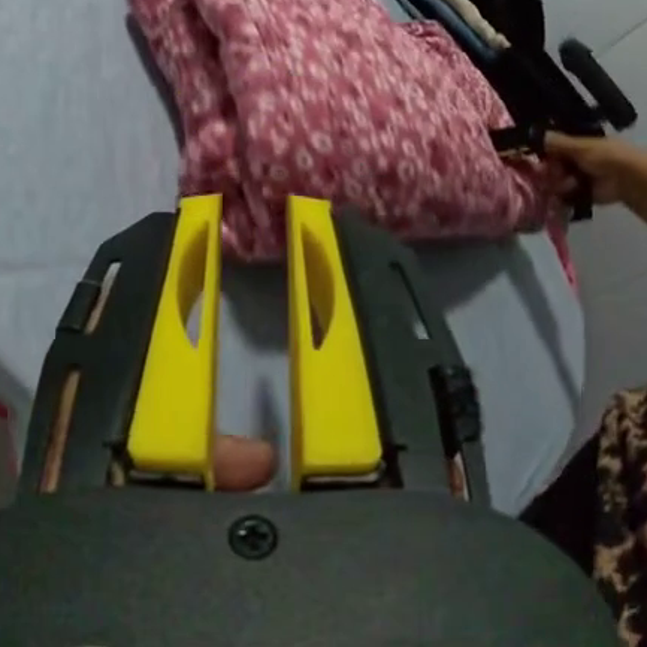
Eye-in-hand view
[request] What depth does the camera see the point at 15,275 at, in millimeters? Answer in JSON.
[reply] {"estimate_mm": 172}
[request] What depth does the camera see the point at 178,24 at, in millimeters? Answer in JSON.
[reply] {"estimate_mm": 228}
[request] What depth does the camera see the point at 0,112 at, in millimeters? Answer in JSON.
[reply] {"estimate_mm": 173}
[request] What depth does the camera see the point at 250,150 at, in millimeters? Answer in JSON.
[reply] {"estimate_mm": 209}
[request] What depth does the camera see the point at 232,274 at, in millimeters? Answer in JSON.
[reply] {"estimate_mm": 264}
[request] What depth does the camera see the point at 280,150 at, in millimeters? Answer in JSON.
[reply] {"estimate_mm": 209}
